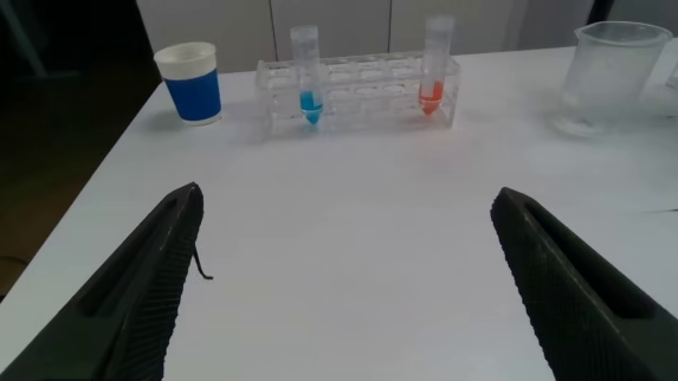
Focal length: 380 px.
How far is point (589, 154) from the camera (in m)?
0.412
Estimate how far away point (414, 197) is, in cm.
37.8
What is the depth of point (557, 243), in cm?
9.3
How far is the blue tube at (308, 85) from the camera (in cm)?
43.3
